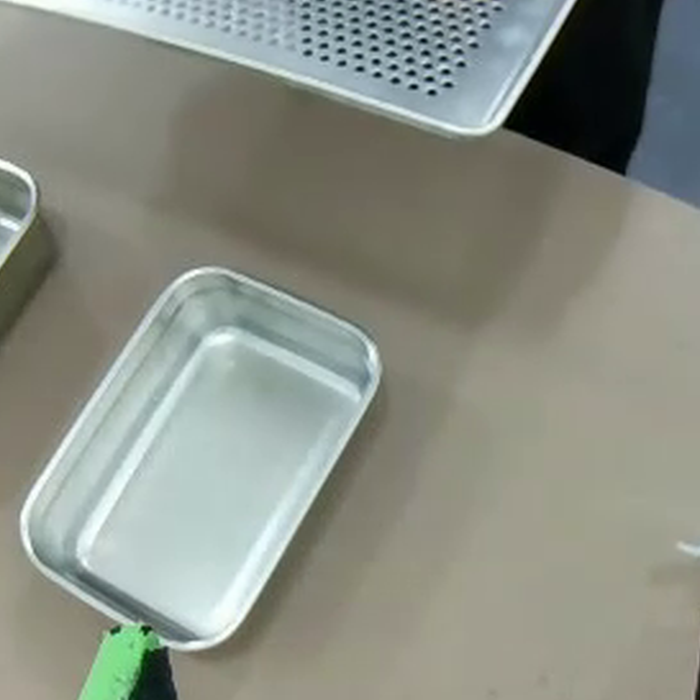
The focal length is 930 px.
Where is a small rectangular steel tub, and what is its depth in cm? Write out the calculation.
Location: (173, 498)
Opposite edges: (105, 610), (289, 296)
Size in pixels = sqrt((289 - 105)^2 + (610 - 296)^2) = 364 px
True size: about 19.1 cm
Depth = focal length * true size / size in pixels = 930 * 19.1 / 364 = 48.8 cm
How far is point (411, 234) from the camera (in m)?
0.555
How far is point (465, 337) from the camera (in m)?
0.529
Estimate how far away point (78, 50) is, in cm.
62.0
